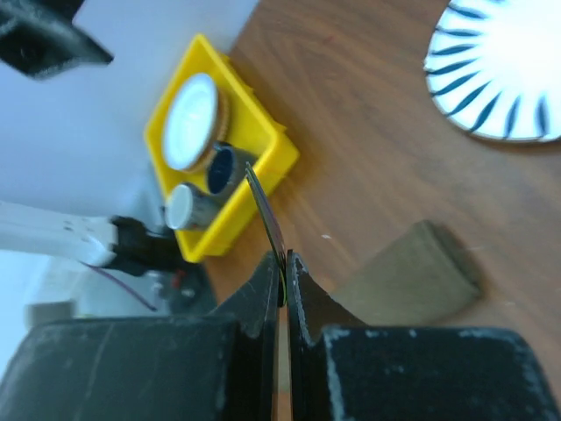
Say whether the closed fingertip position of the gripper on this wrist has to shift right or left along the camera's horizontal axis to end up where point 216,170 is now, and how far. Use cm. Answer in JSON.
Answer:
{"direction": "left", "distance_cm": 10.6}

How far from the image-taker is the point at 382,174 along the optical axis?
0.396 metres

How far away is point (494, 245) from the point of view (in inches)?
12.02

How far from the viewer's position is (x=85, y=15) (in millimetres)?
571

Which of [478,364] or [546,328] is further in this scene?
[546,328]

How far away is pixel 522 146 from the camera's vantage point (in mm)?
303

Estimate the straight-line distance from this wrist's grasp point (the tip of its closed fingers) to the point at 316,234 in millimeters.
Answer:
301

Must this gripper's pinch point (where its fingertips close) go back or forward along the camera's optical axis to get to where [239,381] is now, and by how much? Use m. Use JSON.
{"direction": "back", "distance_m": 0.106}

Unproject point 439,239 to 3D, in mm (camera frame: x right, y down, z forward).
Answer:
(140, 21, 315)

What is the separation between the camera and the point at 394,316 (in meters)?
0.329

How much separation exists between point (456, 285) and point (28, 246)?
519mm

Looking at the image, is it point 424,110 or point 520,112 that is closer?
point 520,112

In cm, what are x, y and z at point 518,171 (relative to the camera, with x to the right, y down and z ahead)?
(20.5, -3.9, 30.2)

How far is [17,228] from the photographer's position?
0.437m

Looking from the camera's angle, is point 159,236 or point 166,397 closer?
point 166,397

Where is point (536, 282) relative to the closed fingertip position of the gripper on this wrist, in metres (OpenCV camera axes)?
(0.206, 0.037, 0.131)

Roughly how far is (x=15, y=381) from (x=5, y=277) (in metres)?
1.086

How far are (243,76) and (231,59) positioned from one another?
0.068 meters

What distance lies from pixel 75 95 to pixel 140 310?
1.479 ft

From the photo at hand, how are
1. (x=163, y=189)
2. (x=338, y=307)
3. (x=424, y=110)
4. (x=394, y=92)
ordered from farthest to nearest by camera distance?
(x=163, y=189) > (x=394, y=92) > (x=424, y=110) > (x=338, y=307)

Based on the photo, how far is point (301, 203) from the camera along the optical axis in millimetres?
475

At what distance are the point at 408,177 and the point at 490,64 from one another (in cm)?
13.0

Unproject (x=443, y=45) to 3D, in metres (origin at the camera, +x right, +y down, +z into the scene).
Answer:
(0.163, -0.179, 0.357)

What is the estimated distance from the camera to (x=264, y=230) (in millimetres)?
519

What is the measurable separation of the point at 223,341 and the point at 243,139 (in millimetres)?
574

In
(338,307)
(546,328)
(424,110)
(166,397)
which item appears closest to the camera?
(166,397)

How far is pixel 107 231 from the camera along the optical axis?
531mm
